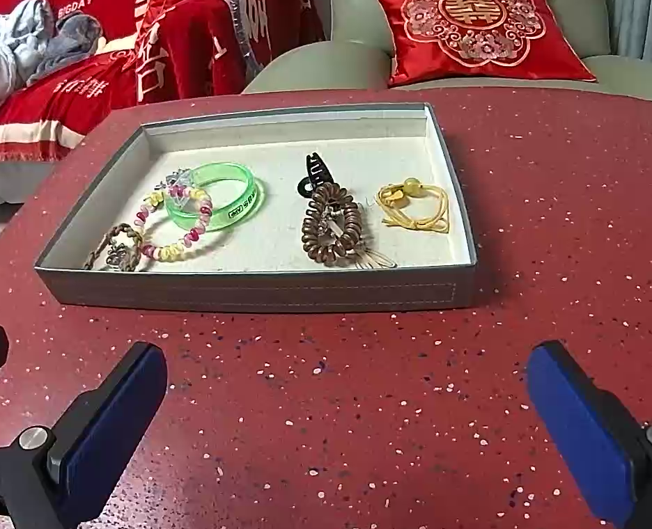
Between the surface at x=612, y=433 and the surface at x=191, y=417, the object deeper in the scene is the surface at x=191, y=417.
By my estimate, the surface at x=332, y=156 is 37.0 centimeters from the camera.
Of the two, the surface at x=474, y=173 and the surface at x=100, y=103, the farther is the surface at x=100, y=103.
